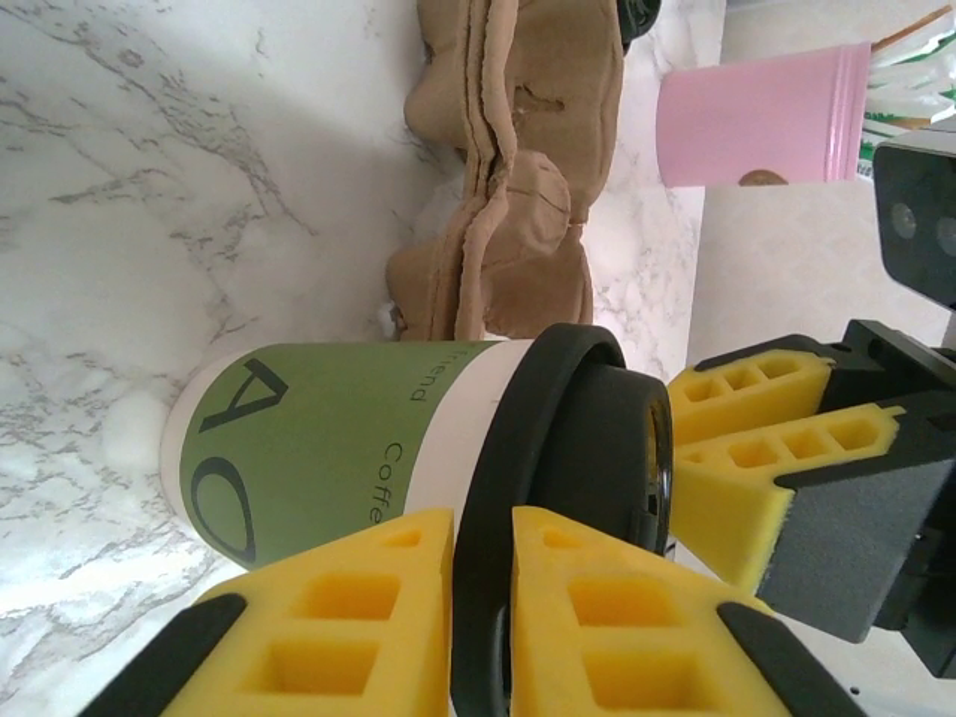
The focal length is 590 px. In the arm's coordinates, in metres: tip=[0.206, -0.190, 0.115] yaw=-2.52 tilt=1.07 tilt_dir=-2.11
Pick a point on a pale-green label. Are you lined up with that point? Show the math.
Pale-green label: at (303, 436)
Where the gripper would land if lowered vertically: (342, 497)
Offset right in the picture ≈ 0.008 m (measured parallel to the ground, though from here the point appears left of the landing spot)
Offset up in the picture ≈ 0.006 m
Picture right, in the arm's axes = (cos(yaw), sin(yaw)) = (cos(-2.52), sin(-2.52)) = (-0.813, -0.582)
Picture up, in the arm's axes = (-sin(yaw), cos(yaw)) = (0.582, -0.813)
Move = offset right × picture right + offset up × picture up = 0.008 × (-0.813, -0.582) + 0.006 × (0.582, -0.813) = (-0.003, -0.010) m
Goal = tip + move = (0.206, -0.190) + (-0.003, -0.010) = (0.203, -0.200) m
Length of the move = √((-0.003)² + (-0.010)²) = 0.010 m
Lined up (within 0.02 m)? 0.010 < 0.02, so yes
